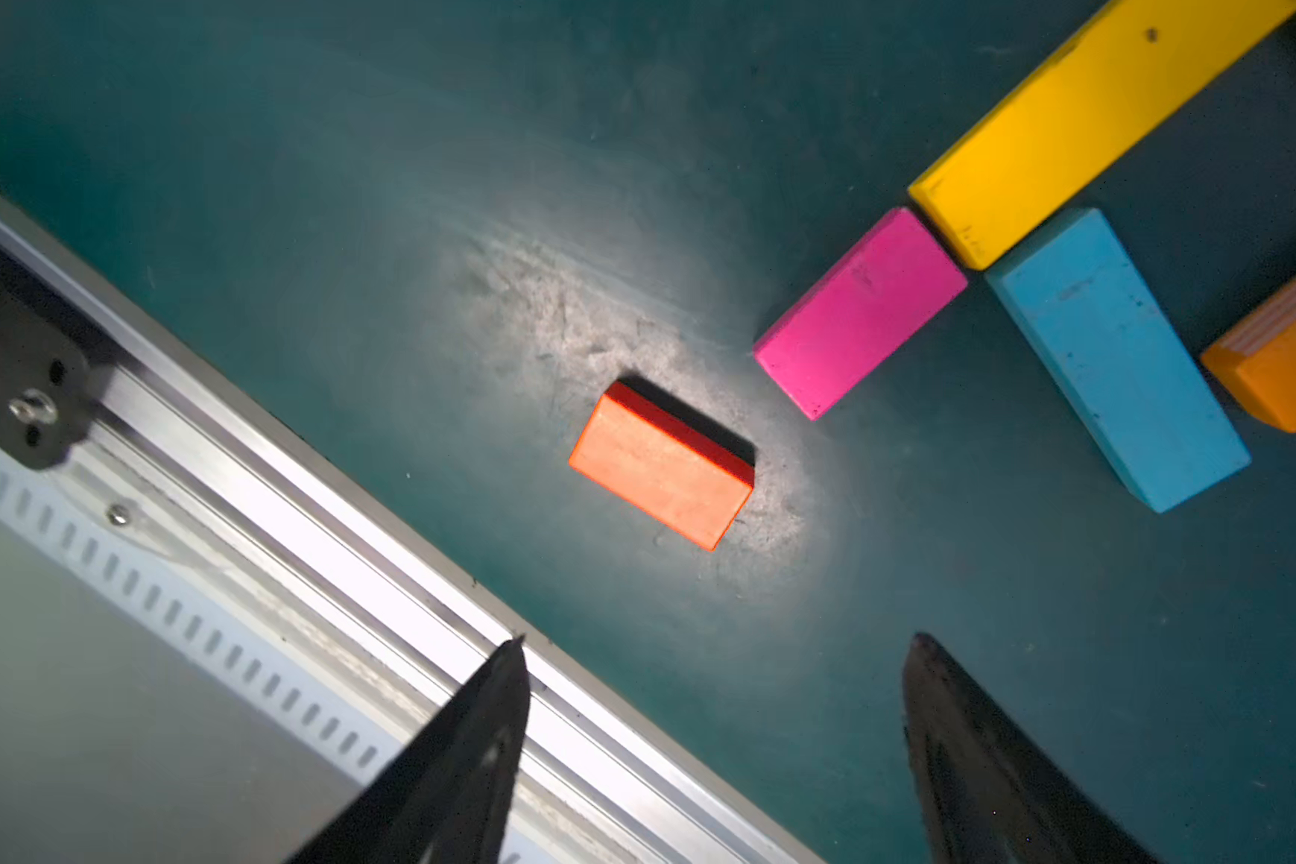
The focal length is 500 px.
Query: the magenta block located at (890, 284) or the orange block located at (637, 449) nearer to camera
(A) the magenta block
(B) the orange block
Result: A
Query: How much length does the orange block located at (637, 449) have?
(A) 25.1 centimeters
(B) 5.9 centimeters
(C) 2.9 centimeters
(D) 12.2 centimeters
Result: B
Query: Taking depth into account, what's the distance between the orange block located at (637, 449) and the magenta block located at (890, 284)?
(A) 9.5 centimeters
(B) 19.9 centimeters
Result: A
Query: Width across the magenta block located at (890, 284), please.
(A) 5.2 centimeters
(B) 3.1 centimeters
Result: B
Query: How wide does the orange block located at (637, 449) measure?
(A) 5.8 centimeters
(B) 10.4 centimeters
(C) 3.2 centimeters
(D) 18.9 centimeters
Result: C
